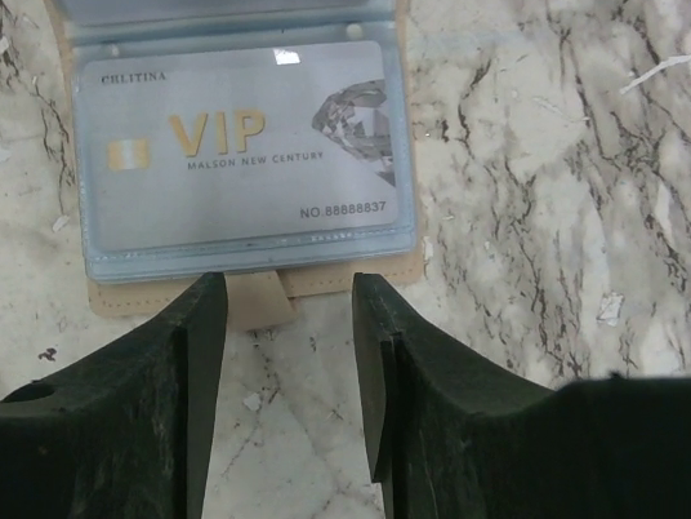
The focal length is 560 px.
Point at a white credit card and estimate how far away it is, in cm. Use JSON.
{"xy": [237, 140], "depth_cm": 16.7}
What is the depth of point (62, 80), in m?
0.168
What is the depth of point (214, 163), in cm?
16.7
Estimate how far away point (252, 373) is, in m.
0.180
